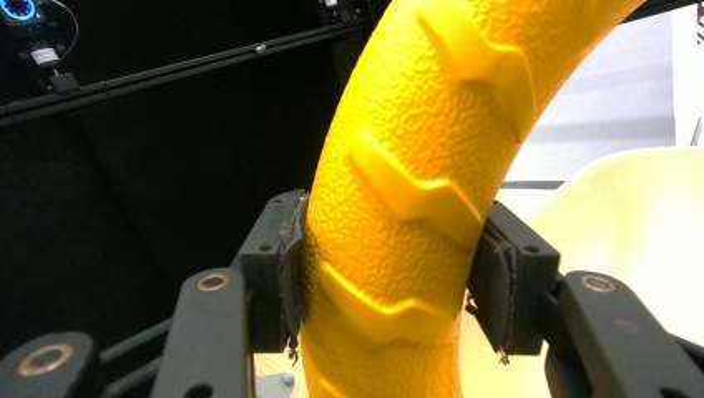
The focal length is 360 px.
Range to the tub @ [640, 224]?
The tub @ [640, 224] sits about 0.231 m away.
How far off is the surface at [575, 141] from whoever took this picture?
Roughly 1.563 m.
I'd like to know how much farther the surface at [568, 203] is than the surface at [394, 216] from where the camera is.
I'd say 0.147 m.
Not the pixel distance, the real one: how far is the tub @ [640, 224] from the surface at [183, 228]?
Approximately 1.133 m.
The surface at [419, 310] is how far from the camera?
0.071 m.
What's the camera's distance to the surface at [183, 228]?
1.114 m from the camera.
